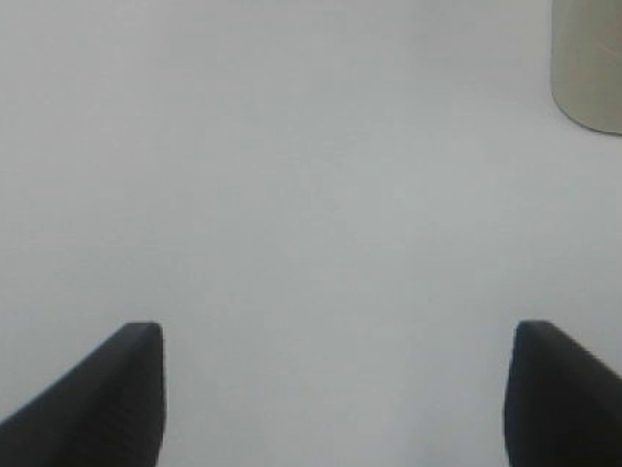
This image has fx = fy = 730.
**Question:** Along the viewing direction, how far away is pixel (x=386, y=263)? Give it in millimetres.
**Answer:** 368 mm

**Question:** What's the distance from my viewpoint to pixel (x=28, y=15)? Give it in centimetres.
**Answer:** 45.3 cm

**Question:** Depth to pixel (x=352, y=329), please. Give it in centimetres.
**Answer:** 35.1 cm

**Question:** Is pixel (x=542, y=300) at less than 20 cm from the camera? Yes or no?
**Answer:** no

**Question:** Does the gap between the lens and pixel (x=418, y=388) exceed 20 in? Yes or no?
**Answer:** no

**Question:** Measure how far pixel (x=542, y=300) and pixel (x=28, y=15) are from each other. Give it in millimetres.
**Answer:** 344 mm

